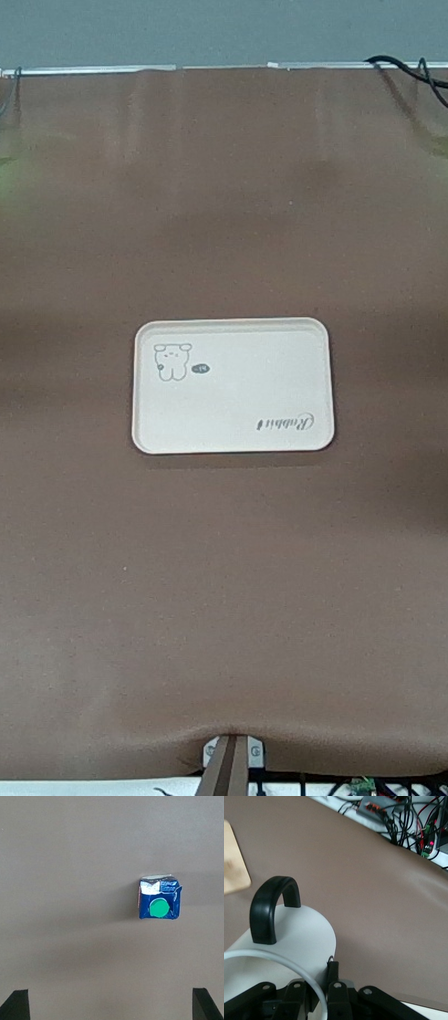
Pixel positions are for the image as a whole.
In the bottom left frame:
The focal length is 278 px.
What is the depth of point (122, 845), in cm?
65.8
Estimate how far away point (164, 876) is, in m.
0.601
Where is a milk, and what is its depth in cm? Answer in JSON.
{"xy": [160, 900], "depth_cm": 46.5}
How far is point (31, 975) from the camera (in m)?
0.708
